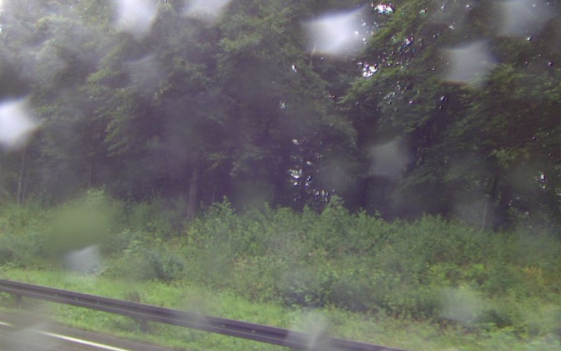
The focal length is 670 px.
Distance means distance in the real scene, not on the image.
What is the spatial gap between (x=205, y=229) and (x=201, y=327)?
8448 mm

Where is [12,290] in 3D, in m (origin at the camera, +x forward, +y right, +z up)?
(15.70, -6.43, -2.62)

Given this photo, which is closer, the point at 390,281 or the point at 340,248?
the point at 390,281

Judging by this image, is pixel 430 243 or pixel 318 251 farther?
pixel 318 251

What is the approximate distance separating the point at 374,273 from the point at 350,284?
2233mm

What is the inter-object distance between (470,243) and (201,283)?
697cm

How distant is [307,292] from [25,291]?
6.58 metres

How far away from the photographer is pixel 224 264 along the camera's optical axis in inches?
689

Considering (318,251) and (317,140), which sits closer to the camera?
(318,251)

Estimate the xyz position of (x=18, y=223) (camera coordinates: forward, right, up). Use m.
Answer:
(24.20, -9.56, -1.68)

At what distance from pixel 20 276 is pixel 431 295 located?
11.2 meters

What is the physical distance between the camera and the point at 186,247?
65.3ft

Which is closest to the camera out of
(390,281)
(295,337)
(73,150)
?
(295,337)

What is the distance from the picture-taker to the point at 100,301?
14173 millimetres

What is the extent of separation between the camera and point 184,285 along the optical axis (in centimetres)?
1696

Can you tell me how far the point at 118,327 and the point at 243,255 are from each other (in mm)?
5999

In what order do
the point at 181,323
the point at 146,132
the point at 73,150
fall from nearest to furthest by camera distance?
the point at 181,323
the point at 73,150
the point at 146,132

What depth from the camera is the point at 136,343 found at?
12.6 m

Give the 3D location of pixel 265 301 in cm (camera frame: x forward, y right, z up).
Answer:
(1555, -37, -284)

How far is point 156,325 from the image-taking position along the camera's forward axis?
45.0ft

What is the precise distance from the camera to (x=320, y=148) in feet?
91.5

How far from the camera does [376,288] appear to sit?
1529 centimetres

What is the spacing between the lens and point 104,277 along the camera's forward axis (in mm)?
18002
